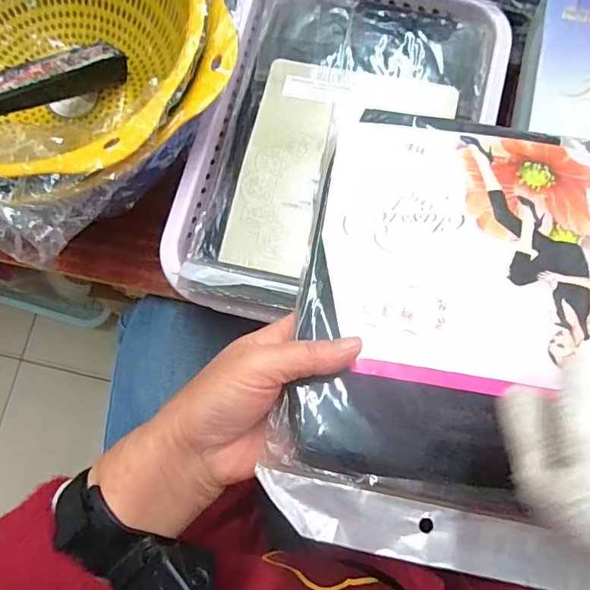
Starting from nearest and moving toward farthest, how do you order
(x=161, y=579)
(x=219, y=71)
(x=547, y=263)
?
(x=161, y=579) → (x=547, y=263) → (x=219, y=71)

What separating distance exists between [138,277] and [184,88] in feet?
0.56

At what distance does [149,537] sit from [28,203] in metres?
0.22

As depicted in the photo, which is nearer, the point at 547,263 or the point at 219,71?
the point at 547,263

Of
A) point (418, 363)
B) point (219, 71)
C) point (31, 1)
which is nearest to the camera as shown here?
point (418, 363)

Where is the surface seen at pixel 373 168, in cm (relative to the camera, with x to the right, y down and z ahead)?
(5.2, -8.2, 33.9)

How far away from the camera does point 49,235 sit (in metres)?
0.33

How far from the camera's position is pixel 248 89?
0.42 metres

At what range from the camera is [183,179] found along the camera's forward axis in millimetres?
392

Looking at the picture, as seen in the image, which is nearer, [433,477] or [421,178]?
[433,477]

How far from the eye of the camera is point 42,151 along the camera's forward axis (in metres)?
0.32

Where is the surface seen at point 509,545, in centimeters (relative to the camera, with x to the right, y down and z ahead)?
(11.0, 12.9, 24.9)

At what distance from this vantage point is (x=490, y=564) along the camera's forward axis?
0.25m

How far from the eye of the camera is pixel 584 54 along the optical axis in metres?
0.38

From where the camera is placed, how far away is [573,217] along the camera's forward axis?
32.6 centimetres

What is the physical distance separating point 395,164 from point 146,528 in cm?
26.9

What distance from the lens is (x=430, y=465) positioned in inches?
10.13

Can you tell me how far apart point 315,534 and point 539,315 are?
180 mm

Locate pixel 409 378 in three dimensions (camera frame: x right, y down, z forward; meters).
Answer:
(0.063, 0.047, 0.274)

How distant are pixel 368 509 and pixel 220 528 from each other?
22.1 centimetres

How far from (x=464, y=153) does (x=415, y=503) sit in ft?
0.74

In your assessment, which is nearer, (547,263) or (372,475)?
(372,475)

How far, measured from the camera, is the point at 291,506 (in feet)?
0.83
